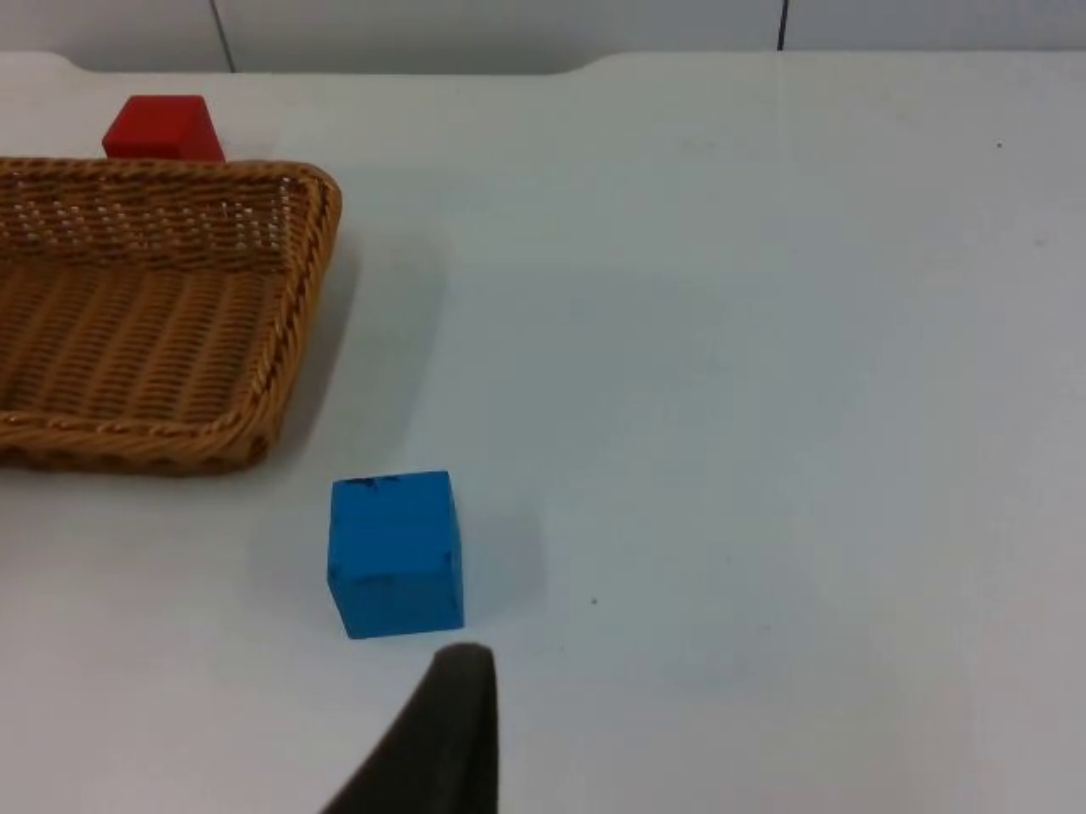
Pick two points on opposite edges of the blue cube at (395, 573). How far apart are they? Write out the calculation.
Actual size ≈ 6.5 cm
Opposite edges: (386, 477), (401, 634)
Size in pixels = √((401 - 386)² + (634 - 477)²) = 158 px
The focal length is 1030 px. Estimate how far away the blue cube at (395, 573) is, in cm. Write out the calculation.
Distance = focal length × actual size / size in pixels = 1030 × 6.5 / 158 = 42.4 cm
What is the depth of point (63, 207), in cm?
57.2
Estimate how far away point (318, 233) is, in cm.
51.6
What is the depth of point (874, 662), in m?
0.415
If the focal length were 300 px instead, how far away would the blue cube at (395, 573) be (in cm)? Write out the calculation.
Distance = focal length × actual size / size in pixels = 300 × 6.5 / 158 = 12.3 cm
